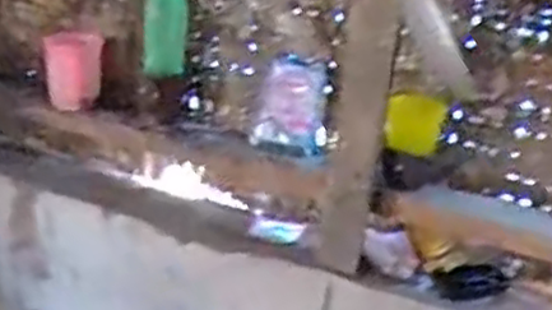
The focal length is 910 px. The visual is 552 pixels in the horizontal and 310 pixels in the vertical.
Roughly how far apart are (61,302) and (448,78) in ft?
2.341

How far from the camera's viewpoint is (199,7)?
136.7 centimetres

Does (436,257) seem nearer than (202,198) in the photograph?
Yes

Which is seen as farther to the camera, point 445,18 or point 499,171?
point 499,171

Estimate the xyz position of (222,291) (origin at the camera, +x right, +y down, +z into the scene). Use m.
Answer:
(-0.083, 0.210, 1.396)

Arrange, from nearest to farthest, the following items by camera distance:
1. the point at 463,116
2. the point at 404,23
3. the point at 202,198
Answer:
1. the point at 404,23
2. the point at 463,116
3. the point at 202,198

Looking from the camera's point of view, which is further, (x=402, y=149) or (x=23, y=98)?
(x=23, y=98)

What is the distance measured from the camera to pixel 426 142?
130.1 cm

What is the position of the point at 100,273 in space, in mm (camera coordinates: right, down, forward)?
(-281, 189, 1438)

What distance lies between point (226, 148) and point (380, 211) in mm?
262

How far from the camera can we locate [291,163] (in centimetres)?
137.9

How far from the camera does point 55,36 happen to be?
1464mm

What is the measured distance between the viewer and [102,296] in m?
1.457

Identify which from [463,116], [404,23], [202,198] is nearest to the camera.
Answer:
[404,23]

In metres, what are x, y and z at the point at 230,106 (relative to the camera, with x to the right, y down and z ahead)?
(-0.071, -0.075, 1.390)

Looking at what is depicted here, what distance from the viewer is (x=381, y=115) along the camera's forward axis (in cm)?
126.2

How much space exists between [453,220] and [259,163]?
0.301m

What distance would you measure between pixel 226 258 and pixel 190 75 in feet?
0.952

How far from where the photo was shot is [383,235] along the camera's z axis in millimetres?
1305

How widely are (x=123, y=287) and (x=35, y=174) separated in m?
0.273

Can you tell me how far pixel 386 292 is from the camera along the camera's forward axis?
1.303 m

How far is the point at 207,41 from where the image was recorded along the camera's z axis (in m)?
1.385

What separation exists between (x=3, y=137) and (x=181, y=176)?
0.322 metres
